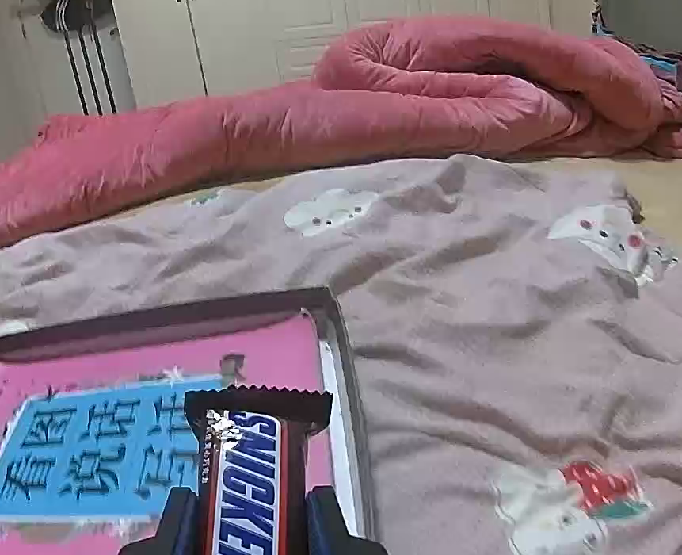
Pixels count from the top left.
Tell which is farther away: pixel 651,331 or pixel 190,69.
pixel 190,69

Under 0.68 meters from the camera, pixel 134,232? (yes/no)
yes

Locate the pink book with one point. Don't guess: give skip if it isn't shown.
117,423

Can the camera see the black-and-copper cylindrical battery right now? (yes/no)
no

